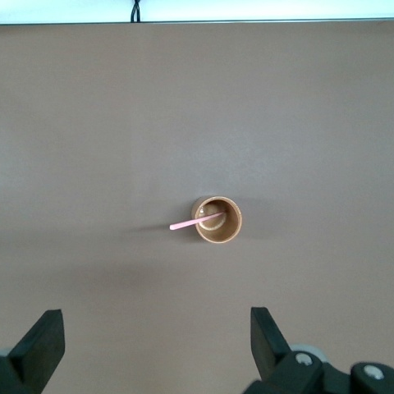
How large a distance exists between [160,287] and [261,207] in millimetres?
271

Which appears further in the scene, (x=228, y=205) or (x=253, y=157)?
(x=253, y=157)

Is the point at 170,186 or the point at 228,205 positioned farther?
the point at 170,186

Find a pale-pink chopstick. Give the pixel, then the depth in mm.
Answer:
(188,223), 614 mm

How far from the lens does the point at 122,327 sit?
2.200ft

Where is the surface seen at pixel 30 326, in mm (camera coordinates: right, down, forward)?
(-359, 280, 661)

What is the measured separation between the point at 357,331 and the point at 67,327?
24.44 inches

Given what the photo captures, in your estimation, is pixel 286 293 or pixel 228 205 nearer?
pixel 228 205

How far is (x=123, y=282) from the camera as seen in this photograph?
66.7cm

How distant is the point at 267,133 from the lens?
66.7 centimetres

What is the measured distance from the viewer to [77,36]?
2.107 ft

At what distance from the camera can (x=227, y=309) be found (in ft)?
2.226

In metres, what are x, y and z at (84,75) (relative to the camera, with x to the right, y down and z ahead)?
(-0.235, -0.252, 0.646)

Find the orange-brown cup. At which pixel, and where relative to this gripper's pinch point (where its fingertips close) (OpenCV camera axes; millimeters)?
[219, 221], offset (66, -10, 498)

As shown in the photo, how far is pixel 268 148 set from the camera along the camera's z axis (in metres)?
0.669

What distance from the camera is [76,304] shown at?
664mm

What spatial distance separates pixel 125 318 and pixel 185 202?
11.08 inches

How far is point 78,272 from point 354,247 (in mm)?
588

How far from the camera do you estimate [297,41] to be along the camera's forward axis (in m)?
0.662
